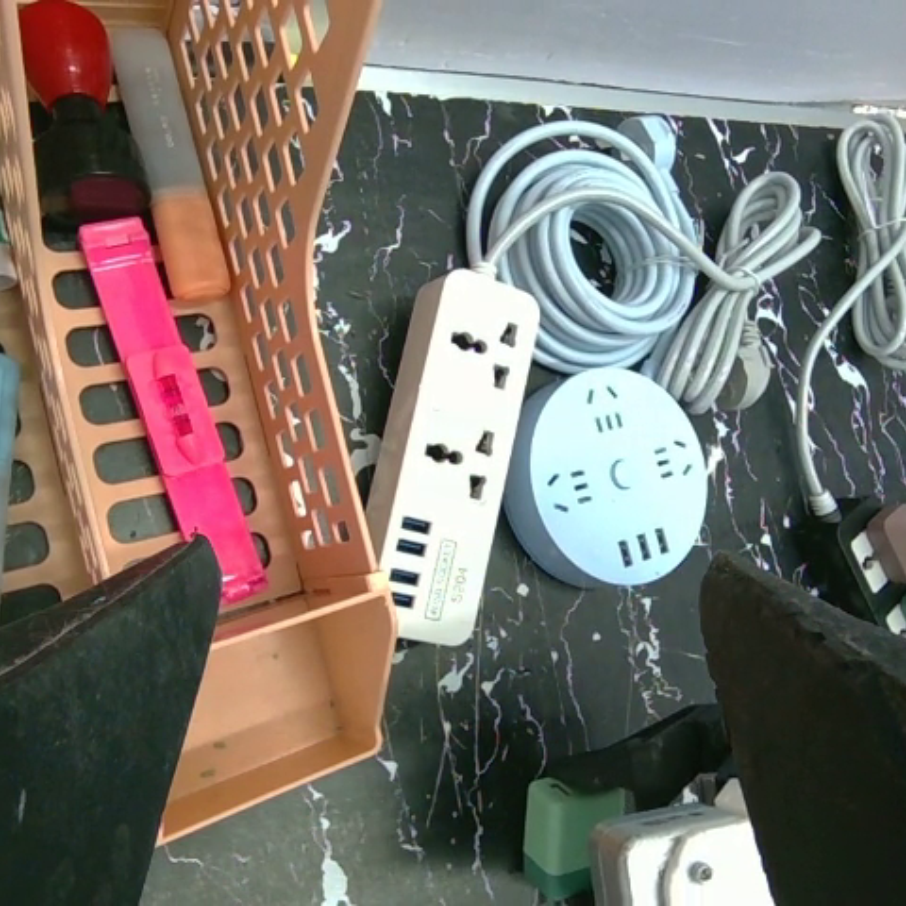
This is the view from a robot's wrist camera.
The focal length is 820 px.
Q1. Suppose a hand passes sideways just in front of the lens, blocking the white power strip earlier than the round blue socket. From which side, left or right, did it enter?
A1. left

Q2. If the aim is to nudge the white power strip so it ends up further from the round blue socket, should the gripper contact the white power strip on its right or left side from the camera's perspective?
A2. right

